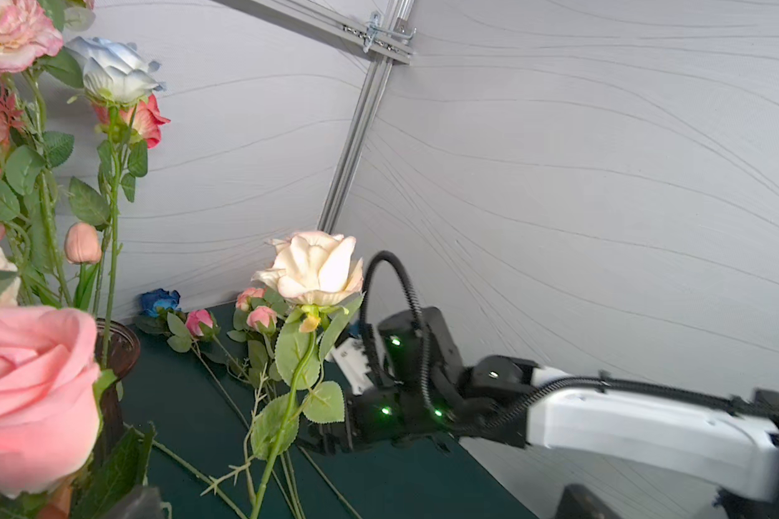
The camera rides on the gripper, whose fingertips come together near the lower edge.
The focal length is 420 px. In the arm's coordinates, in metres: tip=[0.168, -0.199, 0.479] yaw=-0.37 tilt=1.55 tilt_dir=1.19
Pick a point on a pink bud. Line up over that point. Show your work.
Pink bud: pixel (83, 247)
Going straight down, the gripper lands: below the image
Offset right in the image ≈ -0.229 m
Offset up in the image ≈ 0.340 m
Image right, in the arm's axes = (cos(yaw), sin(yaw)) = (cos(-0.37), sin(-0.37)) = (0.932, -0.362)
Image up, in the arm's axes = (-sin(yaw), cos(yaw)) = (0.362, 0.932)
Move = offset right × image right + offset up × image up = -0.229 × (0.932, -0.362) + 0.340 × (0.362, 0.932) = (-0.090, 0.400) m
Target = tip + move = (0.168, -0.199) + (-0.090, 0.400) = (0.078, 0.201) m
Length of the move = √((-0.090)² + 0.400²) = 0.410 m
Lined up to begin with (within 0.02 m)? 0.410 ≥ 0.02, so no
